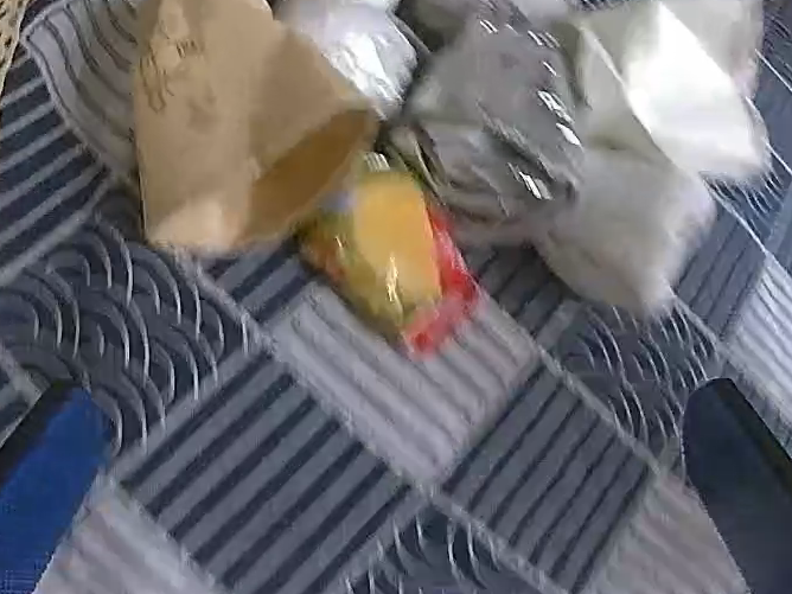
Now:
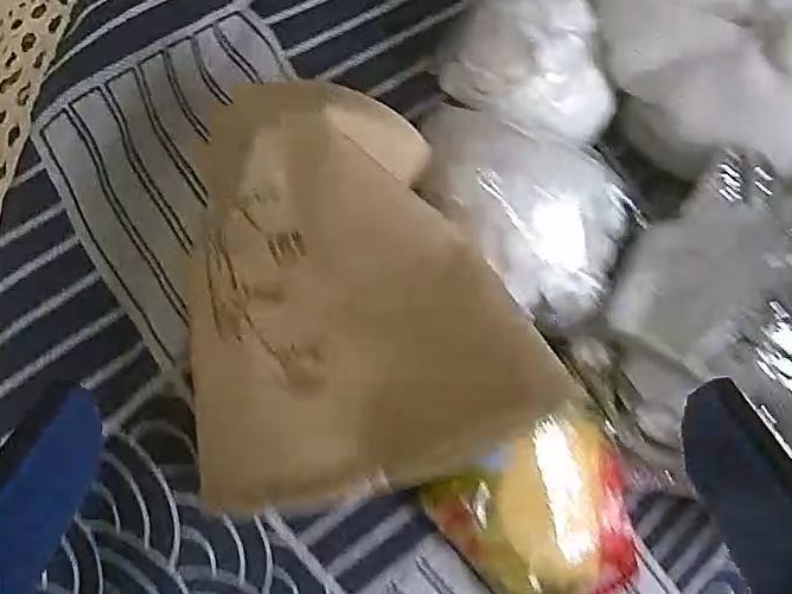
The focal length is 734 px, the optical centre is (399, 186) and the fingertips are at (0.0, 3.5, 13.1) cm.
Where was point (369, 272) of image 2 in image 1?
[239, 57]
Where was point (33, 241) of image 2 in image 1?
[24, 103]
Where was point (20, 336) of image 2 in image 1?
[18, 165]
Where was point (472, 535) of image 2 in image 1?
[340, 264]
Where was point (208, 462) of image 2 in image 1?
[148, 195]
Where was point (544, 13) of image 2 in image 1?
out of view
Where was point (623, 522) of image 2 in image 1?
[456, 257]
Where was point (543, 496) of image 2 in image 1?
[386, 224]
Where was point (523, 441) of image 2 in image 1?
[363, 187]
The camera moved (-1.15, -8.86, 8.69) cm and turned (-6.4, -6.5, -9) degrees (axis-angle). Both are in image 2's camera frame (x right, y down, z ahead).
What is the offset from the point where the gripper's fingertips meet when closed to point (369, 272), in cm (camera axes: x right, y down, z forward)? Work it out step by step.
Same point in image 1: (239, 57)
Lens distortion: small
Corrected for the turn = (239, 57) rotated by (6.4, 6.5, 9) degrees = (350, -44)
Shift in y = -44 - 272 = -316 px
Pixels from centre = -44 - 186 = -230 px
Depth = (focal length · move down - pixels from centre · move ahead) / shift = (734 · (-8.86) - (-230) · 8.69) / (-316) = (-6503.24 - (-1998.7)) / (-316) = -4504.54 / (-316) = 14.3 cm
Right of the camera = (x - centre x) · depth / focal length = (369 - 399) · 14.3 / 734 = -0.6 cm
Down from the camera = (y - centre y) · depth / focal length = (272 - 186) · 14.3 / 734 = 1.7 cm
From the fingertips = (right, down, depth) - fingertips = (-0.6, 1.7, 14.3) - (0.0, 3.5, 13.1) = (-0.6, -1.8, 1.2) cm
If I closed now, would that point be between the fingertips? no
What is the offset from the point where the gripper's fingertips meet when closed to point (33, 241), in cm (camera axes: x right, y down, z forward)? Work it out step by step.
Same point in image 1: (24, 103)
Lens distortion: too large to triangulate
Depth ≈ 16.1 cm
Right of the camera ≈ -8.8 cm
Down from the camera ≈ 1.3 cm
From the fingertips = (right, down, depth) - fingertips = (-8.8, 1.3, 16.1) - (0.0, 3.5, 13.1) = (-8.8, -2.2, 3.0) cm
If I closed now, would that point be between the fingertips? no
